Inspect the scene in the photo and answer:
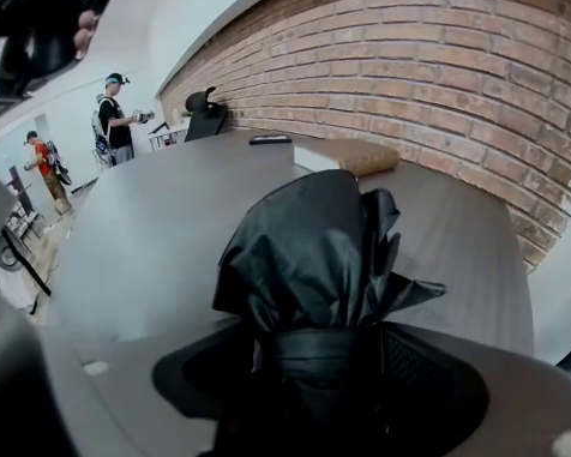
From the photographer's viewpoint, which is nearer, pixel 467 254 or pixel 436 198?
pixel 467 254

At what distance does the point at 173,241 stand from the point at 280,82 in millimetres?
845

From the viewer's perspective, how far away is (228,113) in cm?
116.0

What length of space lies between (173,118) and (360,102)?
3.27m

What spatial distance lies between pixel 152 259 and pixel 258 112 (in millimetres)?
985

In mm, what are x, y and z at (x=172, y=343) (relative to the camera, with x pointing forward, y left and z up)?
(112, 87, -83)

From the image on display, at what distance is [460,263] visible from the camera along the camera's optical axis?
0.15 metres

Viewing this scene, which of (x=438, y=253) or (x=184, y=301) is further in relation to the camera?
(x=438, y=253)

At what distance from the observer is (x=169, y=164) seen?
1.701 feet

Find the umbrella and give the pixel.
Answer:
[311,266]

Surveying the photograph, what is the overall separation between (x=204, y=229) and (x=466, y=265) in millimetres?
323

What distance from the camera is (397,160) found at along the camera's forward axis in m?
0.39

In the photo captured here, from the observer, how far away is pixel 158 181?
1.321 ft

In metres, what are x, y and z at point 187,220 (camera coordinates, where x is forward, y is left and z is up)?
(0.249, 0.140, 0.012)

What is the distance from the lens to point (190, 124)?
4.095 feet

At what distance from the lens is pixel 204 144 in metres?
0.73

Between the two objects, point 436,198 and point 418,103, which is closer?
point 436,198

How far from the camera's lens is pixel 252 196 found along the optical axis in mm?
292
